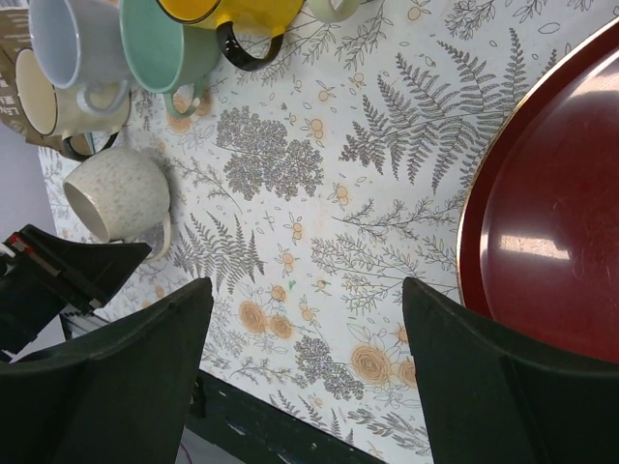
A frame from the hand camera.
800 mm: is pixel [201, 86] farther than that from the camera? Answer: No.
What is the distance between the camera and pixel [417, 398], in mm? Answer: 337
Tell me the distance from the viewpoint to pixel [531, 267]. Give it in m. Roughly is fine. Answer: 0.25
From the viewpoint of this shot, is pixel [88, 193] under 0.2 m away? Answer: No.
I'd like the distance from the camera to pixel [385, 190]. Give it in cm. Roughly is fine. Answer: 30
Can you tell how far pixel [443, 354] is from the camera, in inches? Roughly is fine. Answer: 4
